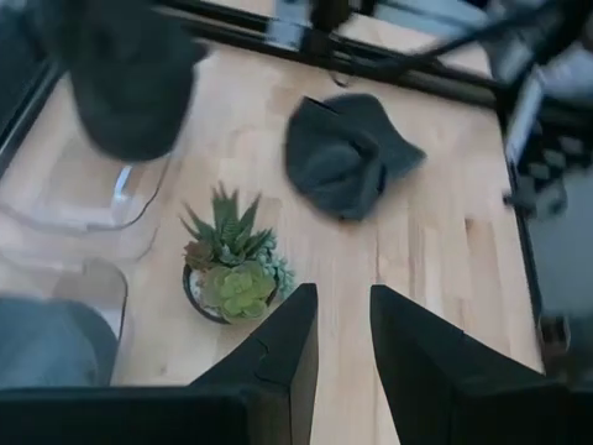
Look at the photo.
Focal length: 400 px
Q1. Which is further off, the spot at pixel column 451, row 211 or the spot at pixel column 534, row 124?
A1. the spot at pixel column 534, row 124

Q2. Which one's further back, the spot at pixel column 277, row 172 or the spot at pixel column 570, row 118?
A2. the spot at pixel column 570, row 118

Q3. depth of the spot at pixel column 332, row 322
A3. 490 mm

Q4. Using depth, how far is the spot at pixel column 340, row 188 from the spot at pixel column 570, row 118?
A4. 523 mm

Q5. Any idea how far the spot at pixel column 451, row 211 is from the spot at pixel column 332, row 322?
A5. 265 mm

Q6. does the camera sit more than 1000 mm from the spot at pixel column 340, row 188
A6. no

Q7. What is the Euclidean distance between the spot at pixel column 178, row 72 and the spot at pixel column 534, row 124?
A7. 660 mm

